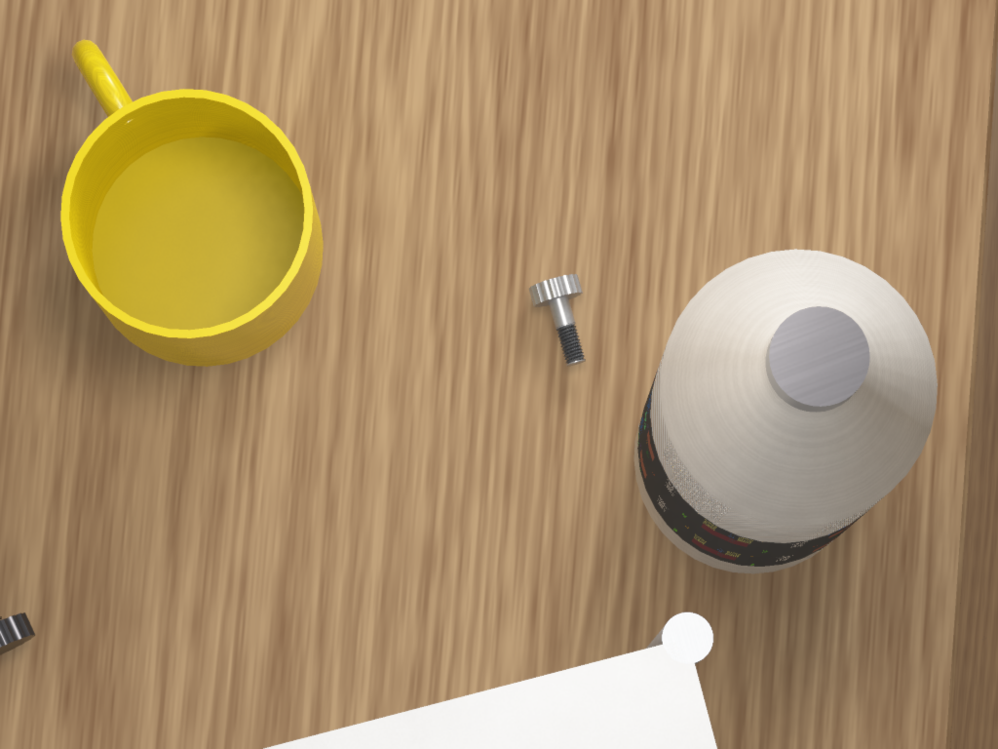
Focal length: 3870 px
Not the length, the width: how wide is the mug? -> about 9 cm
Tell me which of the bolt near [561, 312] and the bottle sits nearer to the lens. -> the bottle
